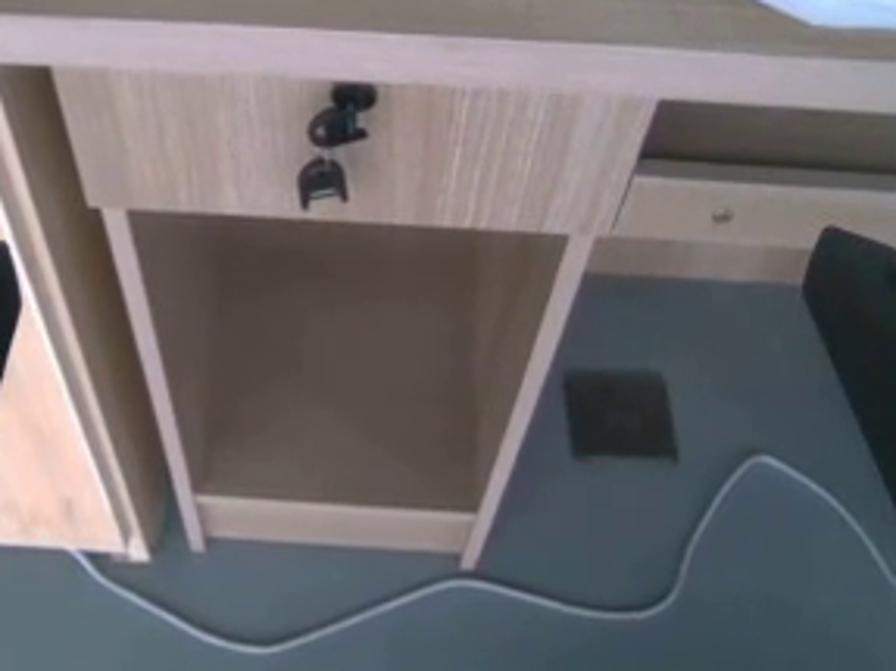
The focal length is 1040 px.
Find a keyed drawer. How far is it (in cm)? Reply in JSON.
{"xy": [476, 157], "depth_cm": 50.2}
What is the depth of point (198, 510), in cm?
92.1
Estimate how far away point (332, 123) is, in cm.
46.4
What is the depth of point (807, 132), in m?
0.495
